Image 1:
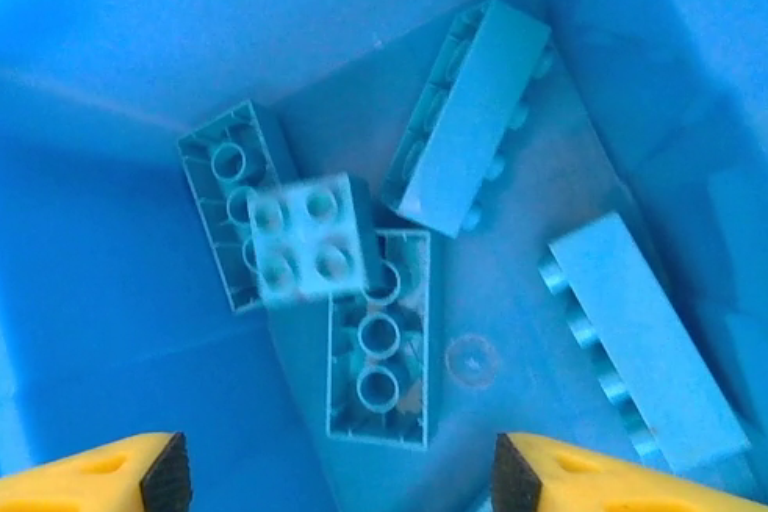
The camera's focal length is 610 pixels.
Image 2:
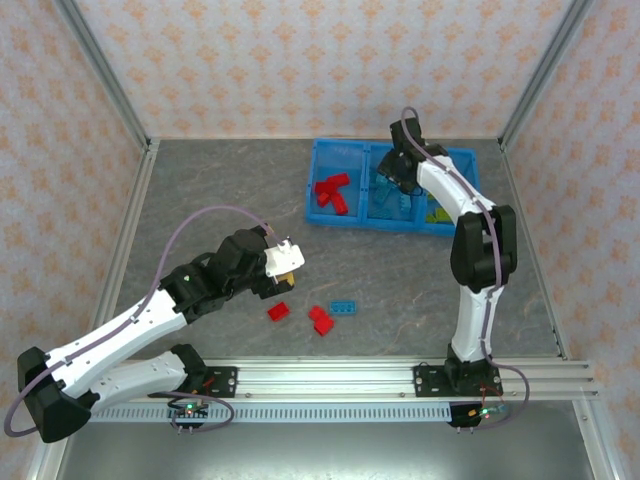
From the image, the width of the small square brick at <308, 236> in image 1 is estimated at 34mm.
